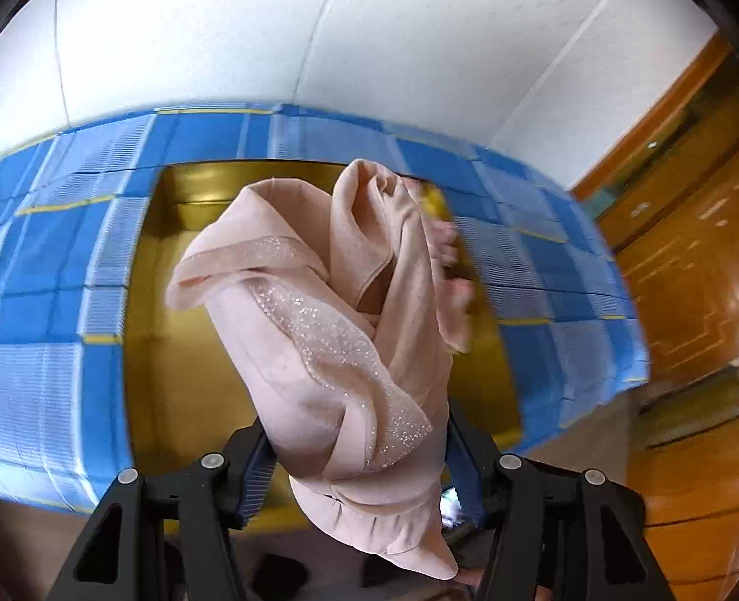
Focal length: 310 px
Which has the larger depth value, the point at 166,206 or the point at 375,486? Answer in a sentence. -> Of the point at 166,206 and the point at 375,486, the one with the larger depth is the point at 166,206.
The point at 303,164 or the point at 336,69, which one's closer? Answer in a sentence. -> In the comparison between the point at 336,69 and the point at 303,164, the closer to the camera is the point at 303,164.
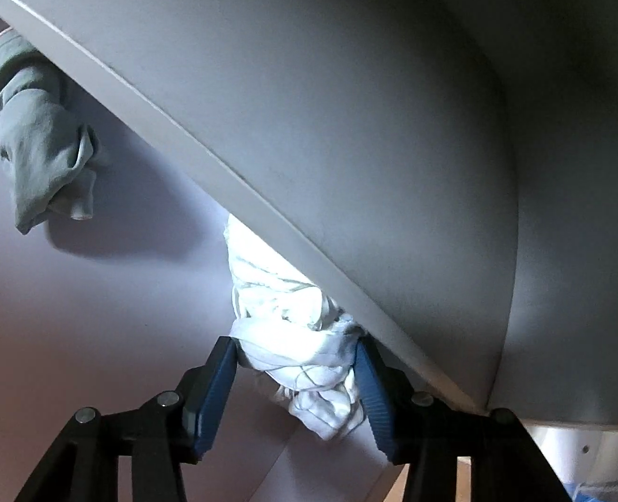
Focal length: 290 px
Which has the larger depth value, the point at 91,338 or the point at 197,457? Answer in a sentence. -> Of the point at 91,338 and the point at 197,457, the one with the larger depth is the point at 91,338.
The point at 79,363 or the point at 221,453, which one's closer? Answer in a sentence. -> In the comparison between the point at 221,453 and the point at 79,363, the closer to the camera is the point at 79,363.
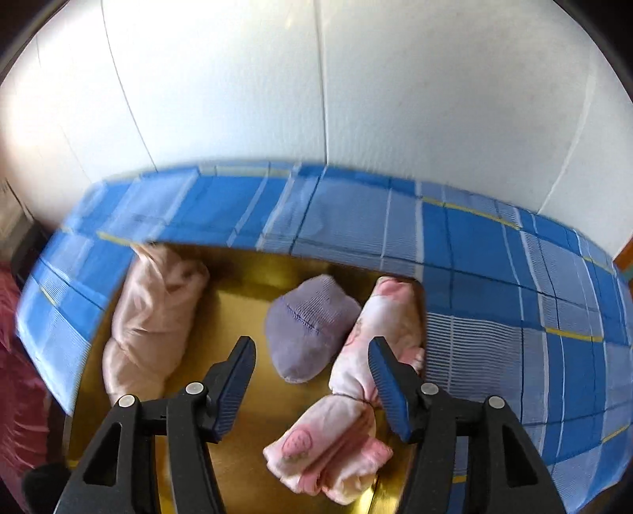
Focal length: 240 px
Which has the larger depth value, the point at 328,434 or the point at 412,273? Answer in a sentence. -> Of the point at 328,434 and the point at 412,273, the one with the larger depth is the point at 412,273.
The point at 191,87 or the point at 126,360, which one's closer? Answer in a sentence. -> In the comparison between the point at 126,360 and the point at 191,87, the closer to the camera is the point at 126,360.
